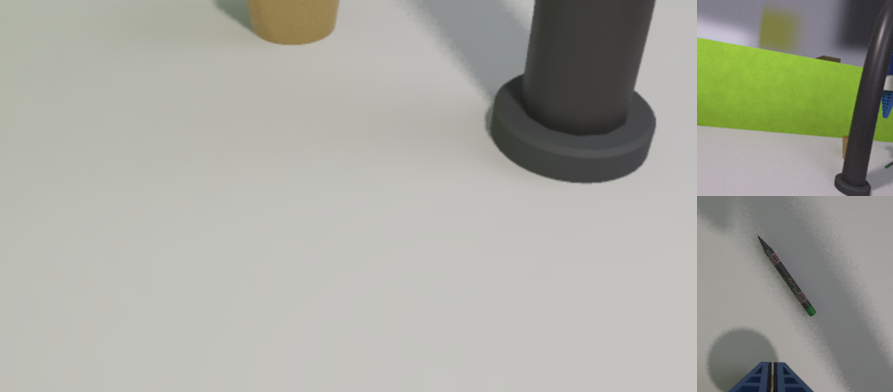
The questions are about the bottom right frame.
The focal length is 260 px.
The camera sees the surface at (730, 321) at a depth of 32.2cm.
Measured from the camera, the pen at (788, 278) is 31.1cm away.
Judging by eye, the surface at (827, 201) is 31.6cm from the camera.
